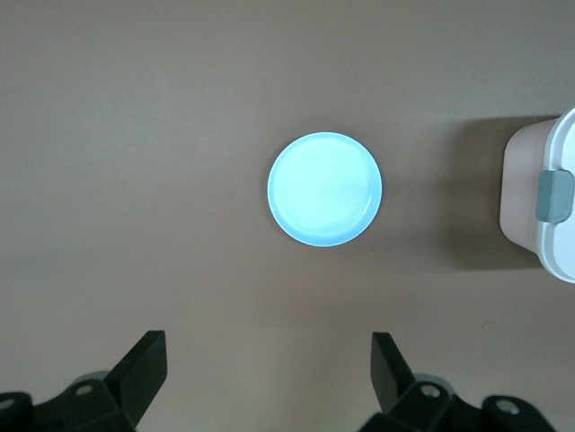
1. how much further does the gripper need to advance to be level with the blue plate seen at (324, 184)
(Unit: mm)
420 mm
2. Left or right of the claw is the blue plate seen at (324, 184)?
right
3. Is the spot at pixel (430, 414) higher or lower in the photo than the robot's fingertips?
lower
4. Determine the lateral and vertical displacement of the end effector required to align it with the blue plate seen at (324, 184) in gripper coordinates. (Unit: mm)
right 66 mm and up 85 mm
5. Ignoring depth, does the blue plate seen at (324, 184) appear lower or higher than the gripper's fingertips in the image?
higher
